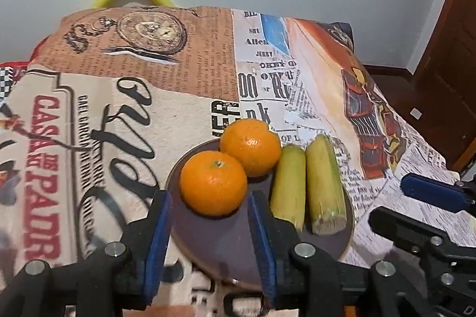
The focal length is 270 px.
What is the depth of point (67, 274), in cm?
6.6
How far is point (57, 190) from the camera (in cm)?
24.0
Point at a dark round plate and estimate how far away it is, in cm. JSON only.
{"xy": [219, 246], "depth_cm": 22.5}
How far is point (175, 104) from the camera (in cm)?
36.8
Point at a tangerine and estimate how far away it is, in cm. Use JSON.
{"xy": [212, 179], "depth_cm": 23.6}
